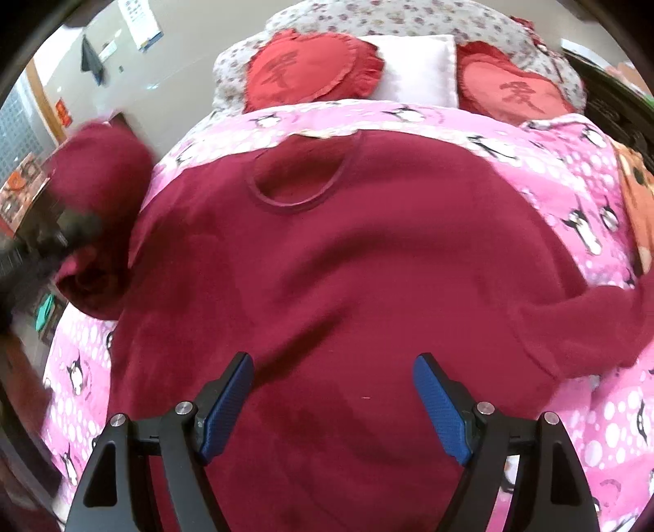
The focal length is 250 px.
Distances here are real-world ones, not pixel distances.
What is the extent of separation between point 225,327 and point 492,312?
17.6cm

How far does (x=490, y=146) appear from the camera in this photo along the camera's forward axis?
17.6 centimetres

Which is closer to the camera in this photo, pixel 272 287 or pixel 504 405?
pixel 504 405

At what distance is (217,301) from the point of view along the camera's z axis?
182mm

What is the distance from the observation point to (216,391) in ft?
0.267

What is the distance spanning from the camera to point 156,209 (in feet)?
0.778

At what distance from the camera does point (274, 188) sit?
0.626 ft

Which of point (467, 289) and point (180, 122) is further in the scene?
point (180, 122)

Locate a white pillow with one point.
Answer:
(416, 66)

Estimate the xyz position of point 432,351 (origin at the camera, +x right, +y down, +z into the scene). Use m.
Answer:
(0.053, 0.031, 0.120)

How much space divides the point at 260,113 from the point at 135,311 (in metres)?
0.329

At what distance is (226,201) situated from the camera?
0.646ft

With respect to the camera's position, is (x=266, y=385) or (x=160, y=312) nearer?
(x=266, y=385)

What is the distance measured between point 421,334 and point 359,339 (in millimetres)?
36

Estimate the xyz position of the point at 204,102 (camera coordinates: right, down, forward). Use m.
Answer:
(-0.660, -0.996, 0.933)

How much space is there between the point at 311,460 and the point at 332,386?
0.045 m

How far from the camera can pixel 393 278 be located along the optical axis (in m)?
0.149

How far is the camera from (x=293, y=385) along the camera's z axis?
148 millimetres

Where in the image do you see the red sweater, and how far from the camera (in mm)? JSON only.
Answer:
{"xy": [335, 262], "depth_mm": 168}

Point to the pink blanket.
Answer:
(580,184)

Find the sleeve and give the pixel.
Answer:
[117, 249]
